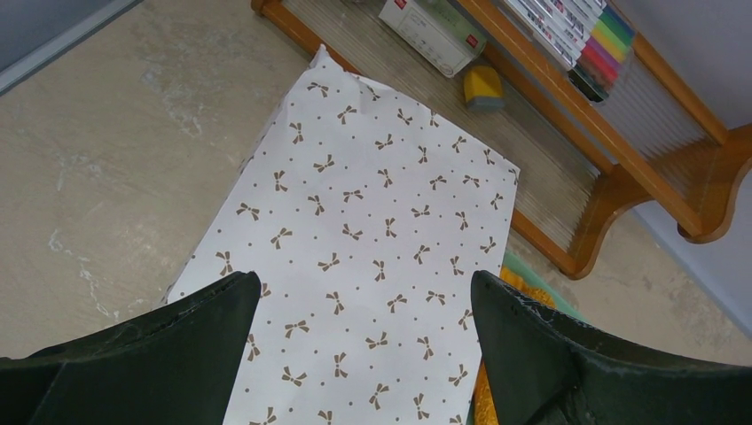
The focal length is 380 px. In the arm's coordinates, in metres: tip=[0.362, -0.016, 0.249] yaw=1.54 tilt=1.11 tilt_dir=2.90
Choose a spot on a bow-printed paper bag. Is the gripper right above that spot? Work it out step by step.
Bow-printed paper bag: pixel (364, 217)
Where the gripper would land: (289, 290)
Error right in the image: about 0.060 m
Error up in the image: about 0.064 m
Image right, in the arm's axes = (cos(yaw), sin(yaw)) = (cos(1.54), sin(1.54)) = (0.031, 1.000)
Image up, in the arm's axes = (-sin(yaw), cos(yaw)) = (-1.000, 0.031)
Move = error right * image right + error up * image up = 0.060 * (0.031, 1.000) + 0.064 * (-1.000, 0.031) = (-0.062, 0.062) m
Target = tip + move = (0.362, -0.016) + (-0.062, 0.062) = (0.300, 0.046) m
Length of the move = sqrt((-0.062)^2 + 0.062^2) = 0.088 m
Lined up (within 0.02 m)? 0.088 >= 0.02, so no
